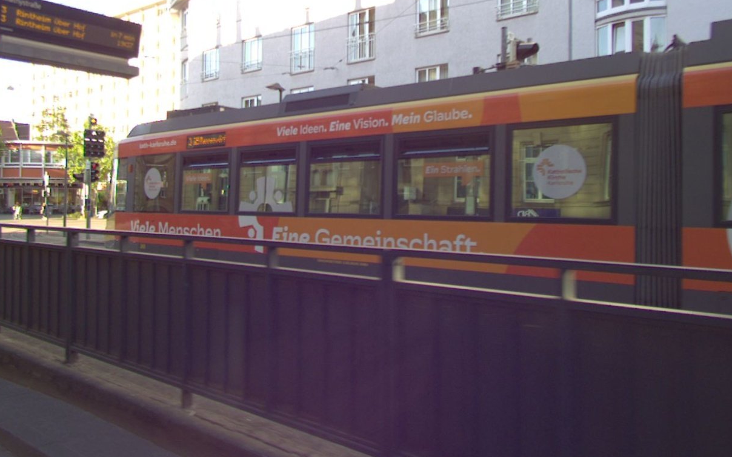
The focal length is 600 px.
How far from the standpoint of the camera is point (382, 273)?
9161 mm

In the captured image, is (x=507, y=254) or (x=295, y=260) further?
(x=295, y=260)

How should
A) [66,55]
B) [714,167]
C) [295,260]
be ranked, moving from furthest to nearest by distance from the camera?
[295,260] → [714,167] → [66,55]

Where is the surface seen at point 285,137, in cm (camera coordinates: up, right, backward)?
(155, -142, -1043)

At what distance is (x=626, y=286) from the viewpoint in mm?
7204

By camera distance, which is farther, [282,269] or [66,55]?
[282,269]

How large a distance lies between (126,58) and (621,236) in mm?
6078

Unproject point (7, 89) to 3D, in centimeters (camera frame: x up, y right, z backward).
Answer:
(827, -2199, -3521)

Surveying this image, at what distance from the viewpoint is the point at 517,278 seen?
26.0 ft

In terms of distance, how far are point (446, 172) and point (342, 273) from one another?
2.40 meters

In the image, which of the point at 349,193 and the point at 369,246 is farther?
the point at 349,193

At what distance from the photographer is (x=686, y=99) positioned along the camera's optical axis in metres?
6.87

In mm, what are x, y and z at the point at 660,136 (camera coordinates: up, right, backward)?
(1021, 3310, -7020)

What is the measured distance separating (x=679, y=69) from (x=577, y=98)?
1100 millimetres

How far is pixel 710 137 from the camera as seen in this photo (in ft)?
21.8

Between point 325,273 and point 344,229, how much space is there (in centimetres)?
77

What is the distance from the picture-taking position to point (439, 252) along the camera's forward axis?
8.63 meters

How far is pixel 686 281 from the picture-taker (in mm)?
6914

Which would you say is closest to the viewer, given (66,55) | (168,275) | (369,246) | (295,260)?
(66,55)

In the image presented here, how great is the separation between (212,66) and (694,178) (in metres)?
27.6

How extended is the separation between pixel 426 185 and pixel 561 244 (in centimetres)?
207

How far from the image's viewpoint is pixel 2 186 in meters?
68.0

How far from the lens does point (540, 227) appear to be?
775 cm
